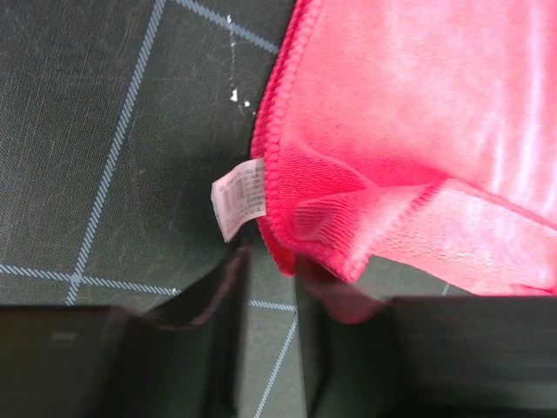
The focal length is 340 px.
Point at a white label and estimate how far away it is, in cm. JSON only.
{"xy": [239, 198], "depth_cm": 13.8}
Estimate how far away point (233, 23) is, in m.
0.126
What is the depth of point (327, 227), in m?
0.118
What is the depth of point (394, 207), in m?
0.124
